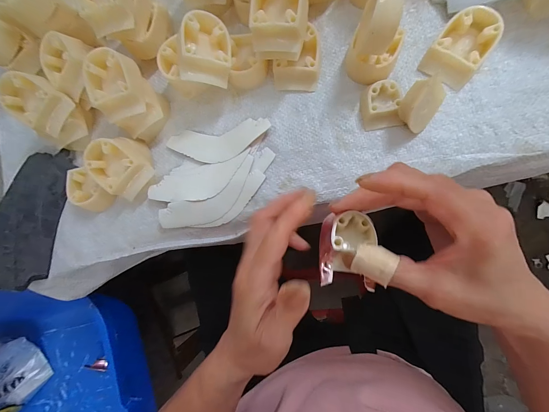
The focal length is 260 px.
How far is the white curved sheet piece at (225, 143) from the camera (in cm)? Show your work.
Endpoints: (167, 146), (270, 126)
Actual span ≈ 11.5 cm
Apparent span = √((270 - 167)² + (146 - 126)²) = 105 px
Distance from the camera = focal length · actual span / apparent span = 260 · 11.5 / 105 = 28.5 cm
